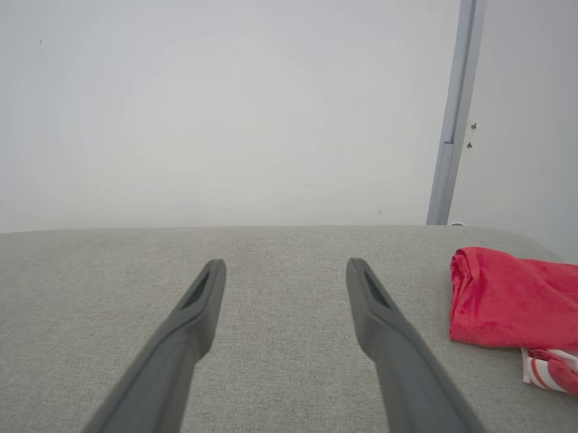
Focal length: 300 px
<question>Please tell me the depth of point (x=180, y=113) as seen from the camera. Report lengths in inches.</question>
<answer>23.5</answer>
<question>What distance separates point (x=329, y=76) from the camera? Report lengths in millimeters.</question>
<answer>559</answer>
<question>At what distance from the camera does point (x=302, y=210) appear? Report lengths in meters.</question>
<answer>0.680</answer>
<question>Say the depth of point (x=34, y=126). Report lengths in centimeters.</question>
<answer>61.8</answer>
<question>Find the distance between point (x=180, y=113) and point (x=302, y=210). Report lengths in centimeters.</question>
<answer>32.9</answer>
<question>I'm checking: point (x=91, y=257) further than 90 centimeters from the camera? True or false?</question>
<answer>False</answer>
